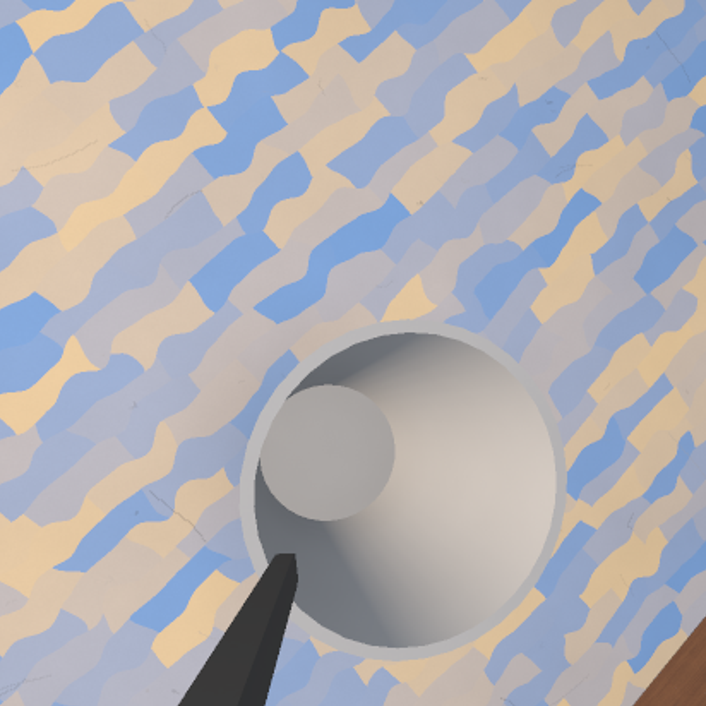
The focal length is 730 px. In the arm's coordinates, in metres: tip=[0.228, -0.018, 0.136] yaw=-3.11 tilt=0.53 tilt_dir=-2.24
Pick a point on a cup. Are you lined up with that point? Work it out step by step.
Cup: at (405, 489)
Spot straight below the gripper: (328, 463)
Gap right in the image ~ 0.024 m
Gap up in the image ~ -0.009 m
Image right, in the arm's axes = (cos(yaw), sin(yaw)) = (cos(-3.11), sin(-3.11)) = (-1.000, -0.032)
Image up, in the arm's axes = (-sin(yaw), cos(yaw)) = (0.032, -1.000)
Move = gap right * image right + gap up * image up = 0.024 * (-1.000, -0.032) + (-0.009) * (0.032, -1.000) = (-0.024, 0.008) m
Target = tip + move = (0.228, -0.018) + (-0.024, 0.008) = (0.204, -0.010) m
Length of the move = sqrt((-0.024)**2 + 0.008**2) = 0.025 m
Lined up (within 0.02 m)? 0.025 >= 0.02, so no
